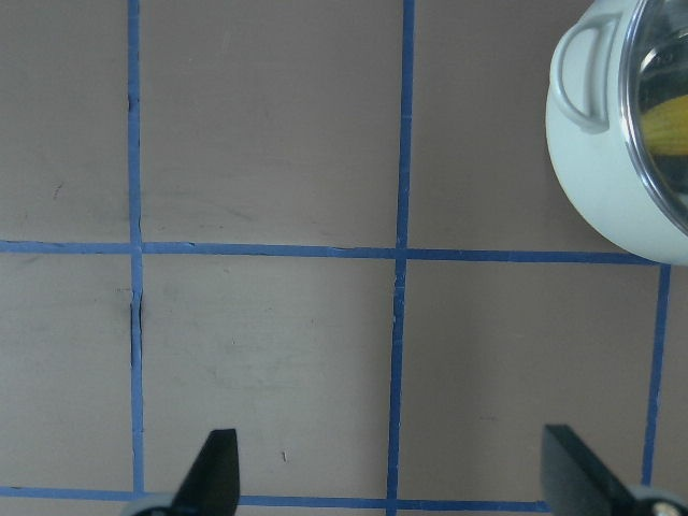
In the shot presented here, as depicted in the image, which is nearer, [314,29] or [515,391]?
[314,29]

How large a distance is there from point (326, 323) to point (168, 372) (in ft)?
0.51

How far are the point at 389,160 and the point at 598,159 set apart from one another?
0.556 feet

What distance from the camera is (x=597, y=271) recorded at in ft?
1.48

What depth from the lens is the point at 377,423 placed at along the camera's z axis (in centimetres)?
46.5

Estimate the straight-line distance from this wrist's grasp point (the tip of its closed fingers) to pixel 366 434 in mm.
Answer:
324

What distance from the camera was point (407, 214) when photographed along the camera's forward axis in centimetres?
44.7

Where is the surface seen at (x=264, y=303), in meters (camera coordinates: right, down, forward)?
(-0.077, 0.043, 0.456)

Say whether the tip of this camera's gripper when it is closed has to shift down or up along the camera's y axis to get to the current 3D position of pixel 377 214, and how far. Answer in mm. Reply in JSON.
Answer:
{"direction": "up", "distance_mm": 97}

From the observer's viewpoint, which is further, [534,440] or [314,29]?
[534,440]

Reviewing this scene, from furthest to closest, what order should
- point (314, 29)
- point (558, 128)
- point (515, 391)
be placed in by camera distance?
point (515, 391) → point (314, 29) → point (558, 128)

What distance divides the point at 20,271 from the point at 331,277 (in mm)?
285

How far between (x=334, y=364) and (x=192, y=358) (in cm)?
13.2

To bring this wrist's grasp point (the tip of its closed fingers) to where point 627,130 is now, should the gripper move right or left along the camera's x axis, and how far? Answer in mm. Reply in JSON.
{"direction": "right", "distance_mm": 161}

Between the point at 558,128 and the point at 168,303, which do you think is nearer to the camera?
the point at 558,128

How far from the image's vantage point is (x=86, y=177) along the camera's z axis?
0.45m

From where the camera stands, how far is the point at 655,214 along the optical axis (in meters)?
0.32

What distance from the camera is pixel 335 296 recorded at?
17.89 inches

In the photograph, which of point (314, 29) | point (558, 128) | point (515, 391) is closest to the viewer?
point (558, 128)

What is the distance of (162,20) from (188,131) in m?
0.10

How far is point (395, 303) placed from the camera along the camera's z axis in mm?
455

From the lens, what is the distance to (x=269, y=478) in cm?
47.1

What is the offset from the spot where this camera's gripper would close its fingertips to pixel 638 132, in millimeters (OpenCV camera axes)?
(167, -135, 146)

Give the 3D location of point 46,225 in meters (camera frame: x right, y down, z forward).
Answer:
(-0.274, -0.029, 0.451)

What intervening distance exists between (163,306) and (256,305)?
0.279ft

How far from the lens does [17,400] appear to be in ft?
1.53

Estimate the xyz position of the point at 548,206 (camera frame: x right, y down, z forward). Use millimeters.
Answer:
(179, -45, 445)
